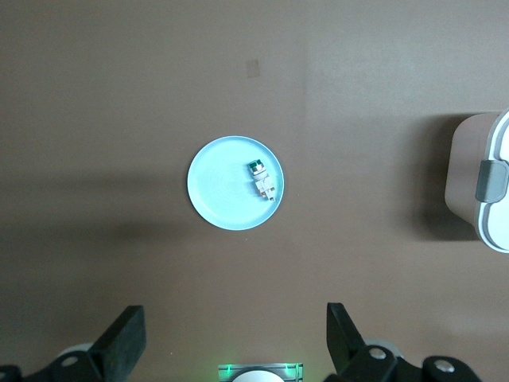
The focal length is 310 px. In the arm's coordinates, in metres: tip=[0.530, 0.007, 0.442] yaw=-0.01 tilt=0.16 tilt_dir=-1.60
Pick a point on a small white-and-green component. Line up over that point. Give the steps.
Small white-and-green component: pixel (263, 181)
Going straight down, the gripper lands at: (251, 171)
Offset right in the picture ≈ 0.021 m
Offset up in the picture ≈ -0.019 m
Picture right, in the arm's axes = (cos(yaw), sin(yaw)) = (cos(-0.01), sin(-0.01)) = (1.000, -0.010)
Picture up, in the arm's axes = (-sin(yaw), cos(yaw)) = (0.010, 1.000)
Move = offset right × picture right + offset up × picture up = 0.021 × (1.000, -0.010) + (-0.019) × (0.010, 1.000) = (0.021, -0.019) m
Target = tip + move = (0.530, 0.007) + (0.021, -0.019) = (0.551, -0.012) m
Distance to move = √(0.021² + (-0.019)²) = 0.028 m
Lined up before the move (within 0.02 m)? 0.028 ≥ 0.02, so no
